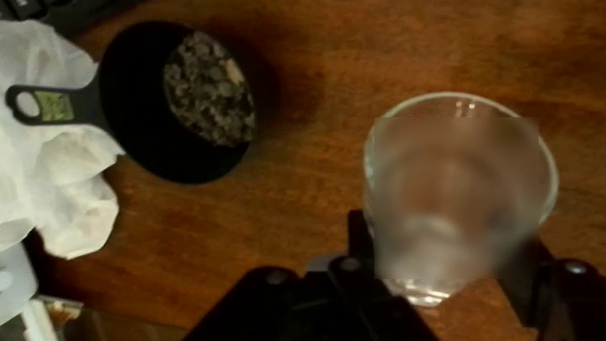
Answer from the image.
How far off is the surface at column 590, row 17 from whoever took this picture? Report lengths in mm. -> 182 millimeters
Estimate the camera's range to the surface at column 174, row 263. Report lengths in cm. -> 34 centimeters
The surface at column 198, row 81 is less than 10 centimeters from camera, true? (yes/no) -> No
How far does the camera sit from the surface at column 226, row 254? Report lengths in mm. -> 313 millimeters
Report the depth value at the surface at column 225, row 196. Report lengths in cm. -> 30 centimeters
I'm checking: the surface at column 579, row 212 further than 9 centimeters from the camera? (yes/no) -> Yes
